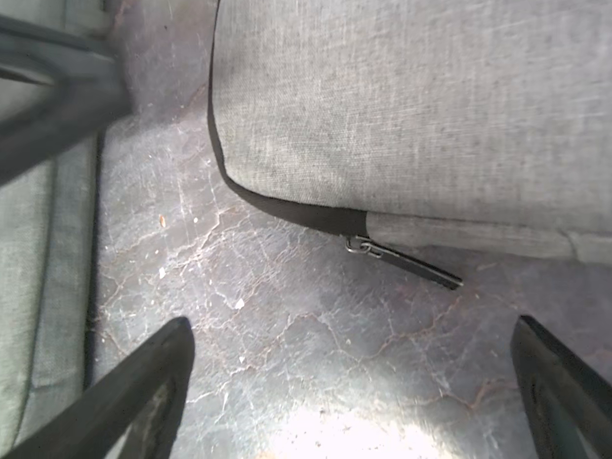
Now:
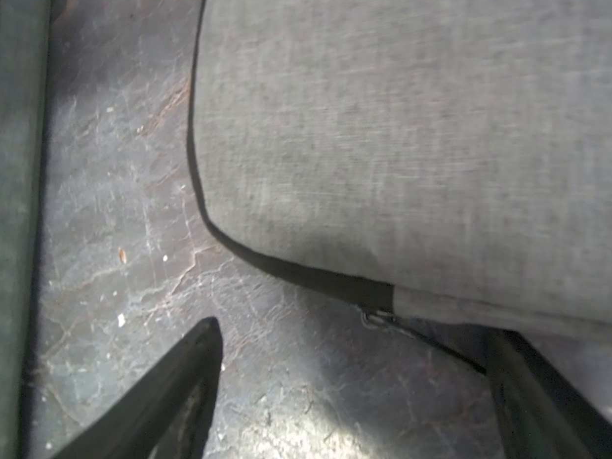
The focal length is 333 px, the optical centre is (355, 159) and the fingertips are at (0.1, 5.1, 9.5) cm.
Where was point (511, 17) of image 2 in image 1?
out of view
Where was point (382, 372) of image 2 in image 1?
[368, 297]
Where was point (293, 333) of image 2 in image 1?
[297, 271]
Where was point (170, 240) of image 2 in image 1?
[199, 205]
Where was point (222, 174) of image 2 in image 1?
[238, 137]
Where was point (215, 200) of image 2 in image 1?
[232, 157]
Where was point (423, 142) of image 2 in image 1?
[383, 95]
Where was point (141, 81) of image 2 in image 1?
[174, 79]
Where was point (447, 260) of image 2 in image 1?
[401, 182]
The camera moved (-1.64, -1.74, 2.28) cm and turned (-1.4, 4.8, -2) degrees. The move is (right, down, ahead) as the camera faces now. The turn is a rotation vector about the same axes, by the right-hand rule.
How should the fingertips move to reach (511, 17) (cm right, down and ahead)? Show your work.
Match in image 1: out of view, so can't triangulate
Depth ≈ 7.9 cm
Right of the camera ≈ 3.7 cm
Down from the camera ≈ -3.2 cm
From the fingertips = (right, down, depth) - fingertips = (3.7, -3.2, 7.9) - (0.1, 5.1, 9.5) = (3.6, -8.3, -1.6) cm
Is that point where the fingertips would close? no
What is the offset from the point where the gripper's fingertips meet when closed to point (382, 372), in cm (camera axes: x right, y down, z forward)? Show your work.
Match in image 1: (368, 297)
Lens distortion: small
With the camera's turn undone = (368, 297) rotated by (1.4, -4.8, 2) degrees = (335, 288)
Shift in y = 288 - 372 = -84 px
Pixels from centre = 288 - 159 = 129 px
Depth = (focal length · move down - pixels from centre · move ahead) / shift = (333 · (-1.74) - 129 · 2.28) / (-84) = (-579.42 - 294.12) / (-84) = -873.54 / (-84) = 10.4 cm
Right of the camera ≈ 0.9 cm
Down from the camera ≈ 6.2 cm
From the fingertips = (right, down, depth) - fingertips = (0.9, 6.2, 10.4) - (0.1, 5.1, 9.5) = (0.8, 1.1, 0.9) cm
Is that point where the fingertips would close? maybe
